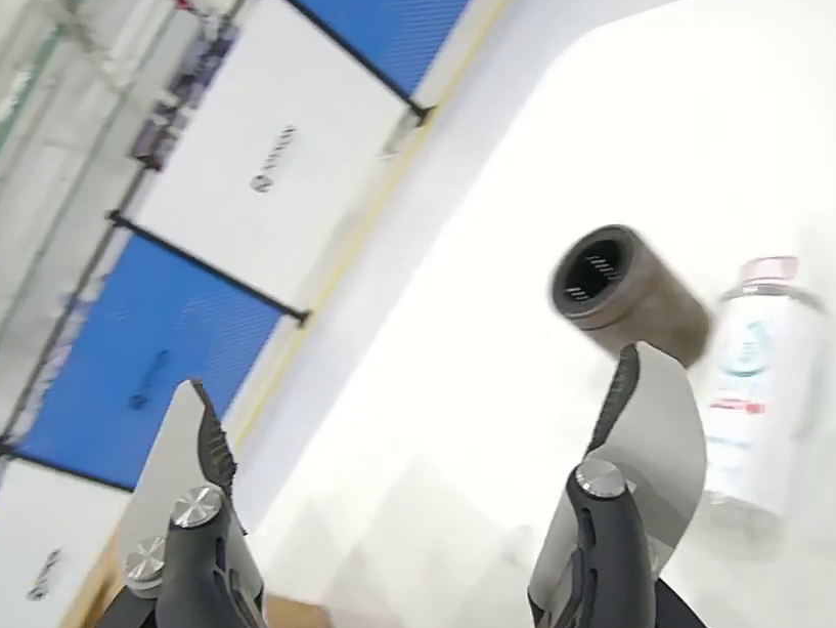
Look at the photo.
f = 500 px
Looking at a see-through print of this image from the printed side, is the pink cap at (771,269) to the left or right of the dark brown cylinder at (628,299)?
right
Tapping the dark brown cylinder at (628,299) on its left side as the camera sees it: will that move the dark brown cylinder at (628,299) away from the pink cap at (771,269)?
no
